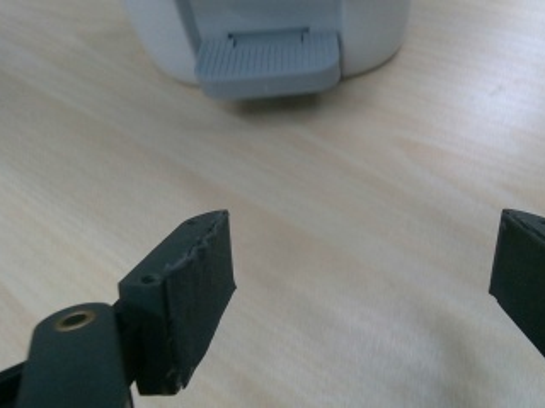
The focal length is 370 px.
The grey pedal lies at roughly 17.0cm from the camera.
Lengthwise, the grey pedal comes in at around 6.7cm.
